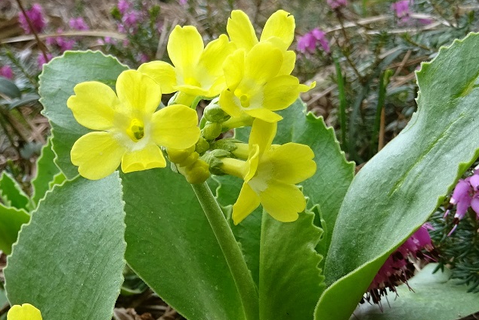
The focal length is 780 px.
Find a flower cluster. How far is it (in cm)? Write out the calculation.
Pixel: (205, 142)
Edges: (75, 116), (308, 88)
Apparent size = sqrt((308 - 75)^2 + (116 - 88)^2) = 235 px
Real size: about 4.6 cm
Distance = focal length * real size / apparent size = 780 * 4.6 / 235 = 15.3 cm
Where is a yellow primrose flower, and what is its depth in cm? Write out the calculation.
Pixel: (127, 125)
Edges: (78, 122), (198, 120)
Apparent size = sqrt((198 - 78)^2 + (122 - 120)^2) = 120 px
Real size: about 2.3 cm
Distance = focal length * real size / apparent size = 780 * 2.3 / 120 = 14.9 cm
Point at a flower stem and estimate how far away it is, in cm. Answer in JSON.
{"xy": [239, 277], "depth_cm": 17.7}
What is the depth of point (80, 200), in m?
0.185
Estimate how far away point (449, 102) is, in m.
0.173
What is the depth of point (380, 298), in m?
0.190
